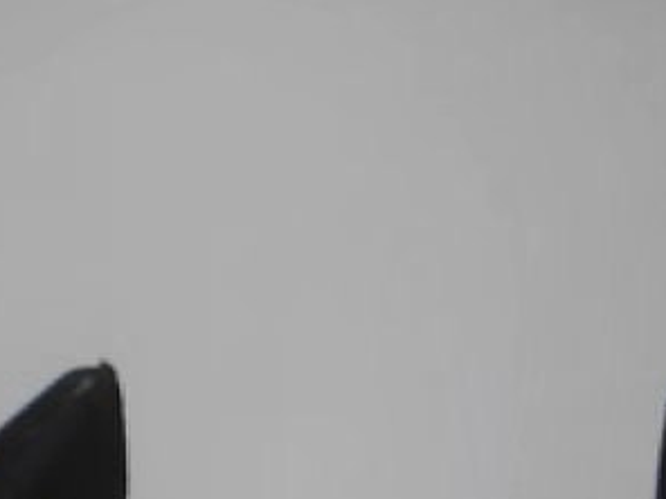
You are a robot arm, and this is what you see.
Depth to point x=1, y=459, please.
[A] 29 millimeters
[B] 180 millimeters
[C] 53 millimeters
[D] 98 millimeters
[D] 98 millimeters
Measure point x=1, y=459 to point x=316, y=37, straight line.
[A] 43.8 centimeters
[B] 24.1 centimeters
[A] 43.8 centimeters
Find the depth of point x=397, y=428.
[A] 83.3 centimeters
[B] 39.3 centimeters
[B] 39.3 centimeters
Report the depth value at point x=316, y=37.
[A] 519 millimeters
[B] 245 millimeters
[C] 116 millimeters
[A] 519 millimeters
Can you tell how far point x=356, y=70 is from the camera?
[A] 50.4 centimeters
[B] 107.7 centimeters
[A] 50.4 centimeters
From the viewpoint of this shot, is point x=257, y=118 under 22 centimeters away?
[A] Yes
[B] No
[B] No
